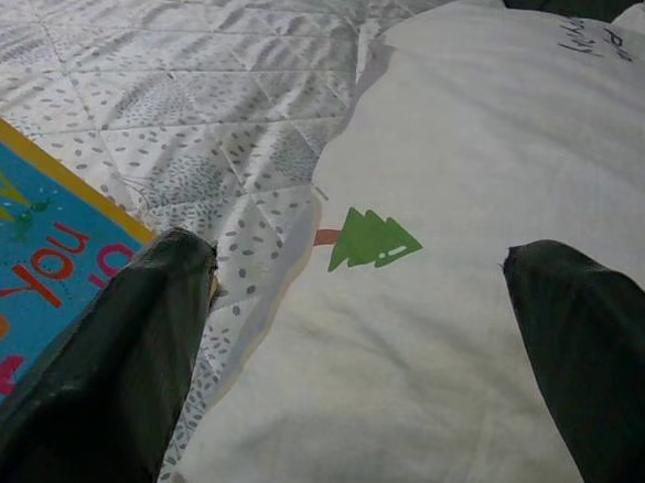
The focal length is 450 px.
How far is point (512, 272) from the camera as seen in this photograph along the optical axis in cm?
10.1

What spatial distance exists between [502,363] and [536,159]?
0.117m

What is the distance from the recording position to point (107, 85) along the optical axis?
0.454 meters

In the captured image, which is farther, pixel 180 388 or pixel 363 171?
pixel 363 171

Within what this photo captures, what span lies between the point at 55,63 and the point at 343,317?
435 mm

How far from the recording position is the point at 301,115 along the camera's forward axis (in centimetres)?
51.7

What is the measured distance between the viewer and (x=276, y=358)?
211mm

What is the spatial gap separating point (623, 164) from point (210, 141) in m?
0.341

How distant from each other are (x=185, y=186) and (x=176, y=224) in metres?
0.046

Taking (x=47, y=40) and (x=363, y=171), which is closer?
(x=363, y=171)

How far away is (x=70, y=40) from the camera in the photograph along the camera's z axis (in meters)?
0.494

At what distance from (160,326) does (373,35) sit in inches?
30.71

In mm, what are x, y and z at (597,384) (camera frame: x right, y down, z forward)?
(44, 23, 72)

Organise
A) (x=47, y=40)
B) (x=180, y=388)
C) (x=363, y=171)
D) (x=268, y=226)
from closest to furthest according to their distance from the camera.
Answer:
(x=180, y=388), (x=363, y=171), (x=268, y=226), (x=47, y=40)

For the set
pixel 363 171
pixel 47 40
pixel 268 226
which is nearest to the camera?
pixel 363 171

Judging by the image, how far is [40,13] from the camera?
515mm

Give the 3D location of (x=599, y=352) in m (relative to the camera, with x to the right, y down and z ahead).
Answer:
(0.044, 0.017, 0.070)

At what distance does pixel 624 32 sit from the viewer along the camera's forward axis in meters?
0.427

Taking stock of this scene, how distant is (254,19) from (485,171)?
55.6 cm

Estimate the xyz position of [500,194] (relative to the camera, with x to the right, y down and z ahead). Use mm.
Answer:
(88, -23, 222)

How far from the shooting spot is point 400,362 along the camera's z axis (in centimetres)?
18.4

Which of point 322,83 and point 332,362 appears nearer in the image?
point 332,362

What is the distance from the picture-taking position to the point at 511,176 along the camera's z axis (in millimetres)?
228
